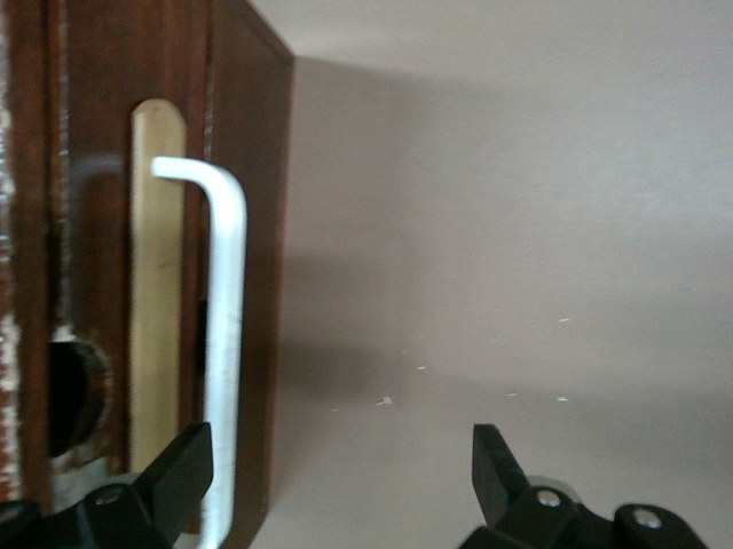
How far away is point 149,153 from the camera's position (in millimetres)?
163

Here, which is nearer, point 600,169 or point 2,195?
point 2,195

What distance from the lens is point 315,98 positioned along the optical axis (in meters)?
0.300

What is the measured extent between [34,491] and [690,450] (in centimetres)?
34.9

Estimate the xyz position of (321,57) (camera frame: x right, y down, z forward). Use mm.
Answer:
(-33, -149, 296)

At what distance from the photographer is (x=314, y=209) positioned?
0.309 metres

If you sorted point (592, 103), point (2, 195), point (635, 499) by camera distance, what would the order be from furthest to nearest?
point (635, 499) > point (592, 103) > point (2, 195)

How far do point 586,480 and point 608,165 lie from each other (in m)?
0.210

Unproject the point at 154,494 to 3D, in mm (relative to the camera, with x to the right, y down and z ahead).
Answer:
(-55, 55, 113)

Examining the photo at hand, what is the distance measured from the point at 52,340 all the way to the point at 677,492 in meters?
0.360

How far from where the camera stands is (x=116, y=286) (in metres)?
0.155

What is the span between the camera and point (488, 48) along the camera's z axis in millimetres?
279

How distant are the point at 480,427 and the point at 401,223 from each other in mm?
177

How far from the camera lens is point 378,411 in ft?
1.042

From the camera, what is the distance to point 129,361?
16.2 cm

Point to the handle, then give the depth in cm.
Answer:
[226, 344], 17.9 cm

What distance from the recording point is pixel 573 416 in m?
0.296

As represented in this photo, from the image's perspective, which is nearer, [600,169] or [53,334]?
[53,334]
